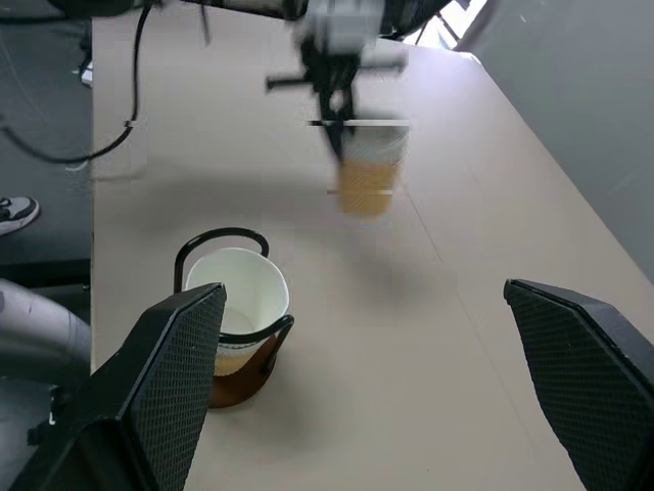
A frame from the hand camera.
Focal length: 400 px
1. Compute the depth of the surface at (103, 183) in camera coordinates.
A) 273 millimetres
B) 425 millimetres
B)
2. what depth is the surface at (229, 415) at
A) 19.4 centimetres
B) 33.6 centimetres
B)
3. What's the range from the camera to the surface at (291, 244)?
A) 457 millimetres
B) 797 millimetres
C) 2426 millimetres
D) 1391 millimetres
A)
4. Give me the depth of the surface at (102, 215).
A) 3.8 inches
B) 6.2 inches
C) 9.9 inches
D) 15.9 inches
D)
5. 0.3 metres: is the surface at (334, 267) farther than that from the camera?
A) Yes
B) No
A)
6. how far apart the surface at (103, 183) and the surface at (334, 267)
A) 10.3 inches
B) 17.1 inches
A)
